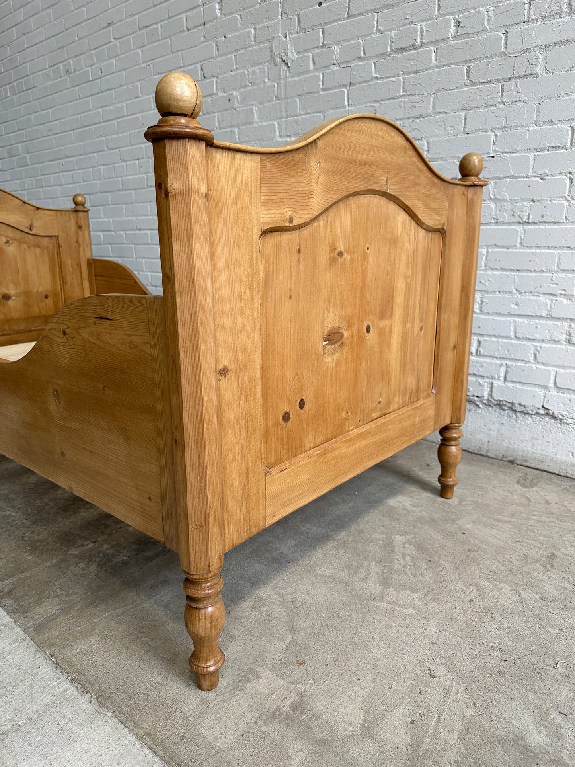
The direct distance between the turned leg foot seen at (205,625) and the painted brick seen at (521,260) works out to 1.4 meters.
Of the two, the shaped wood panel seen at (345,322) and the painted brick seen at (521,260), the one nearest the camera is the shaped wood panel.
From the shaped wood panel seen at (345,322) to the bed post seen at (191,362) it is 0.4 meters.
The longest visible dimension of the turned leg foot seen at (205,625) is 0.2 meters.
